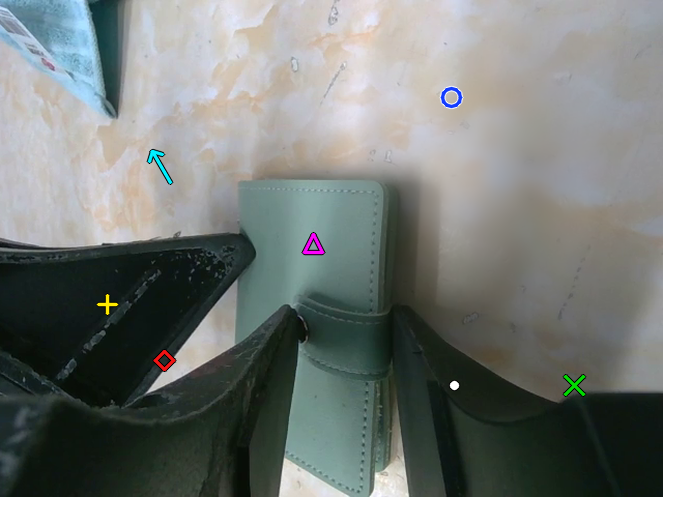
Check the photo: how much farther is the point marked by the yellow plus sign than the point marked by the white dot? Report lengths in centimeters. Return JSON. {"result_cm": 8.0}
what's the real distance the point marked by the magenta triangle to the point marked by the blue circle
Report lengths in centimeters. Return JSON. {"result_cm": 6.6}
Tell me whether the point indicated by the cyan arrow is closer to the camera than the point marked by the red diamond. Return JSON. {"result": false}
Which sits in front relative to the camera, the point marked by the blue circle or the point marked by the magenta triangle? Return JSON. {"result": "point marked by the blue circle"}
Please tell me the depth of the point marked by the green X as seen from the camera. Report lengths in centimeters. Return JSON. {"result_cm": 11.6}
